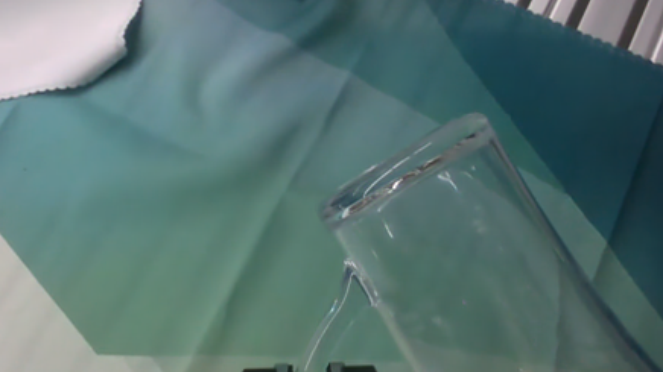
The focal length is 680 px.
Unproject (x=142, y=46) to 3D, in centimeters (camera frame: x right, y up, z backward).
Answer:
(-15.4, 11.4, -55.6)

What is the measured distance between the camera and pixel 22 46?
0.564 metres

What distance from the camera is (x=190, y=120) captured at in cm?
52.6

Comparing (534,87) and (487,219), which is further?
(534,87)

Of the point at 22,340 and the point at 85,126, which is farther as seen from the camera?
the point at 85,126

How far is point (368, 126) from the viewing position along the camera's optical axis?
51.1 cm

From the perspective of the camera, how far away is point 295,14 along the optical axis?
547 millimetres

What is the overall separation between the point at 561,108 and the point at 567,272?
12.8cm

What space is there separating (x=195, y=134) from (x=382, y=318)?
0.198 m

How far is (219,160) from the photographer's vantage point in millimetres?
511

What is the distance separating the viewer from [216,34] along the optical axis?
0.553 meters

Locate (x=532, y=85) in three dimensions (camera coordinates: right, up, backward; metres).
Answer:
(0.149, 0.074, -0.511)

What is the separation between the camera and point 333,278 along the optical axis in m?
0.471

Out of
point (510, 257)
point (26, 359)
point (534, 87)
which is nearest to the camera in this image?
point (510, 257)

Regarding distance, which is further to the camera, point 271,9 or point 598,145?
point 271,9

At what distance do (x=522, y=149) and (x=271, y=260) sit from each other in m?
0.195

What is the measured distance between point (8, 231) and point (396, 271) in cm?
28.8

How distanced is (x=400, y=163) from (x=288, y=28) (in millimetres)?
150

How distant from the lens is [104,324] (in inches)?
18.65

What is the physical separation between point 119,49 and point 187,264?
0.617 ft

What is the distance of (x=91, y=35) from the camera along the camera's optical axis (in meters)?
0.558

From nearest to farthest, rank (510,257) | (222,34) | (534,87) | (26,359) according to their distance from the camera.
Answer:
(510,257), (26,359), (534,87), (222,34)

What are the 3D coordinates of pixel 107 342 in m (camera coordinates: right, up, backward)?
(-0.153, -0.107, -0.469)
